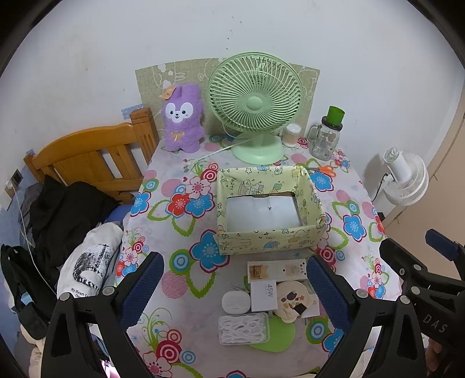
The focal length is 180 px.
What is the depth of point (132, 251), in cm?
35.2
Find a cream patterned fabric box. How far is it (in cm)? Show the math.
Pixel: (270, 180)
Edge pixels: (267, 166), (273, 251)
Size in the image = √((273 - 267)² + (251 - 166)²) = 85 px
True size ≈ 17.7 cm
Depth = focal length · true size / size in the image = 180 · 17.7 / 85 = 37.5 cm
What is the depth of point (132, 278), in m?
0.077
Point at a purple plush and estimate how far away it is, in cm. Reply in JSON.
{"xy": [181, 112], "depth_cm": 46.6}
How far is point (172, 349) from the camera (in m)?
0.234
